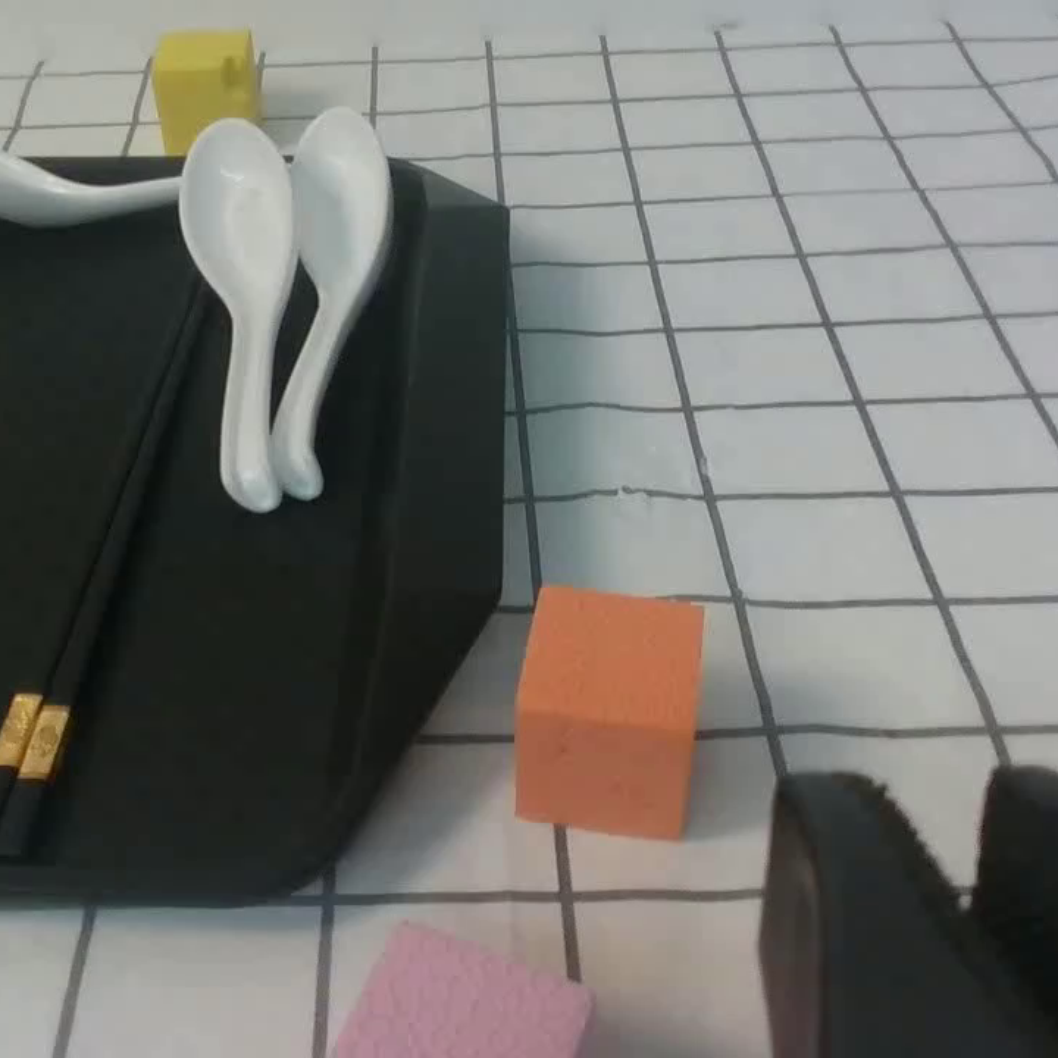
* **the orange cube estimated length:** 2.0 in
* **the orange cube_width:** 1.4 in
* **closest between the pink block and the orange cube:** the pink block
